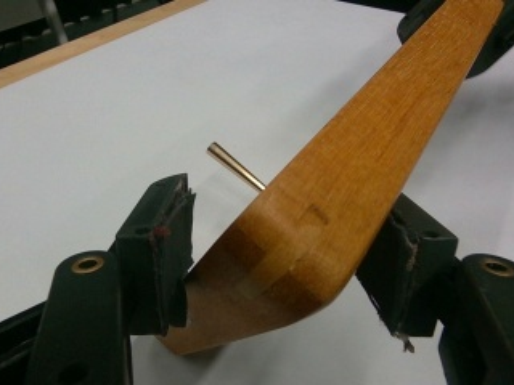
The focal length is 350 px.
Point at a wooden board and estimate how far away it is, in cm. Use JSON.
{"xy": [277, 268], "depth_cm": 6.4}
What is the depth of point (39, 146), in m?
0.26
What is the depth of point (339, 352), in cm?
15.1
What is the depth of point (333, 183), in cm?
7.3
